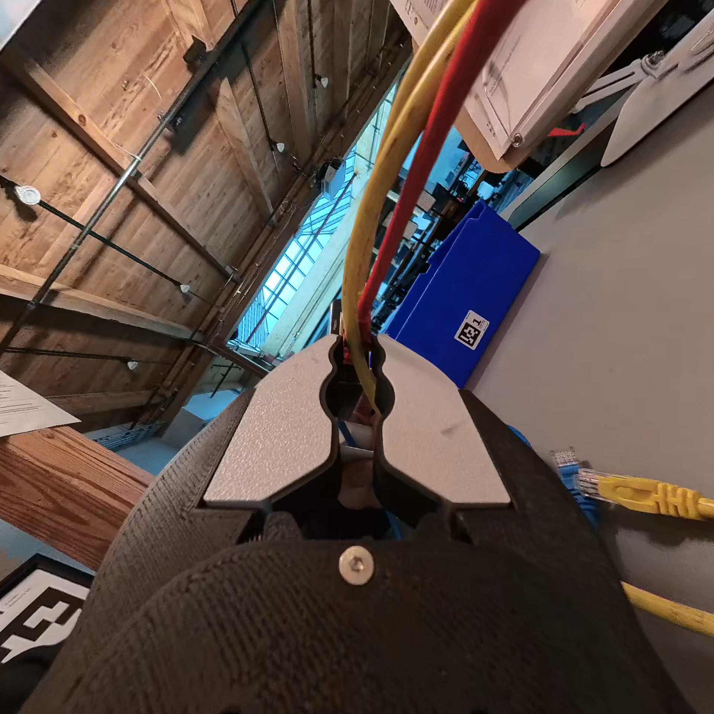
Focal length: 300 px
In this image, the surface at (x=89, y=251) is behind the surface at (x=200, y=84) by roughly 0.40 m.
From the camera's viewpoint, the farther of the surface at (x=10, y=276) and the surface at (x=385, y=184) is the surface at (x=10, y=276).
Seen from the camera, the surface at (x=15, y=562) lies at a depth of 2.40 m.
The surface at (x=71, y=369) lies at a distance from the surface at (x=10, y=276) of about 1.68 m.
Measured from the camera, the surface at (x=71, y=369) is 3.45 m away.
